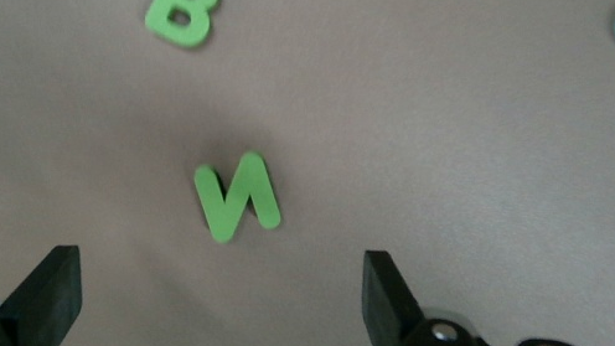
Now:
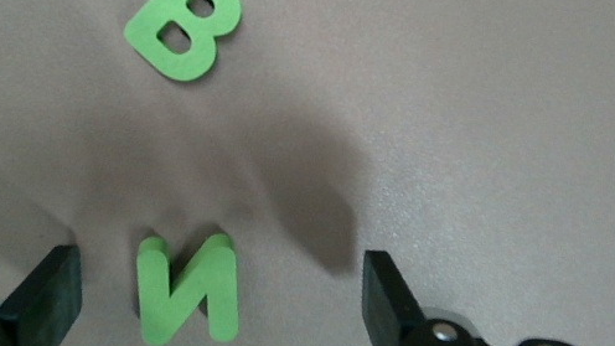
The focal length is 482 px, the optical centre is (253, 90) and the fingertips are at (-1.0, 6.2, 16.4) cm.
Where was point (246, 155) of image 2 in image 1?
[252, 92]
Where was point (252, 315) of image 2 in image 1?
[290, 207]
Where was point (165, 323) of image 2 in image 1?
[226, 223]
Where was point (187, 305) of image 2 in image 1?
[238, 206]
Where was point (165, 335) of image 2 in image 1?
[228, 233]
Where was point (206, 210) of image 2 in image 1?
[235, 136]
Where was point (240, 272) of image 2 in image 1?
[273, 176]
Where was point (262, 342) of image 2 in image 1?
[303, 225]
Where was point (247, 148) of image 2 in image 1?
[251, 86]
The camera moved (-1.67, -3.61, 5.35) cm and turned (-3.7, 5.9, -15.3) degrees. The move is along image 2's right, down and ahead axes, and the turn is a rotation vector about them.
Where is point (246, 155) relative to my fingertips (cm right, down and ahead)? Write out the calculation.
Match in image 1: (252, 92)
Lens distortion: small
With the camera's turn undone = (252, 92) rotated by (3.7, -5.9, 15.3) degrees = (206, 54)
Shift in y = 54 - 155 = -101 px
Pixels from centre = 54 - 90 = -36 px
Depth = (focal length * move down - pixels from centre * move ahead) / shift = (482 * (-3.61) - (-36) * 5.35) / (-101) = (-1740.02 - (-192.6)) / (-101) = -1547.42 / (-101) = 15.3 cm
Right of the camera = (x - centre x) * depth / focal length = (246 - 253) * 15.3 / 482 = -0.2 cm
Down from the camera = (y - centre y) * depth / focal length = (155 - 90) * 15.3 / 482 = 2.1 cm
Offset = (right, down, depth) - fingertips = (-0.2, 2.1, 15.3) - (-1.0, 6.2, 16.4) = (0.8, -4.1, -1.1) cm
Between the fingers? no
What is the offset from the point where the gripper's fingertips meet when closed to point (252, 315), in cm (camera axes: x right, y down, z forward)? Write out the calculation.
Match in image 1: (290, 207)
Lens distortion: small
With the camera's turn undone = (290, 207) rotated by (3.7, -5.9, 15.3) degrees = (213, 174)
Shift in y = 174 - 315 = -141 px
Pixels from centre = 174 - 90 = 84 px
Depth = (focal length * move down - pixels from centre * move ahead) / shift = (482 * (-3.61) - 84 * 5.35) / (-141) = (-1740.02 - 449.4) / (-141) = -2189.42 / (-141) = 15.5 cm
Right of the camera = (x - centre x) * depth / focal length = (252 - 253) * 15.5 / 482 = 0.0 cm
Down from the camera = (y - centre y) * depth / focal length = (315 - 90) * 15.5 / 482 = 7.2 cm
Offset = (right, down, depth) - fingertips = (0.0, 7.2, 15.5) - (-1.0, 6.2, 16.4) = (1.0, 1.0, -0.9) cm
Between the fingers? yes
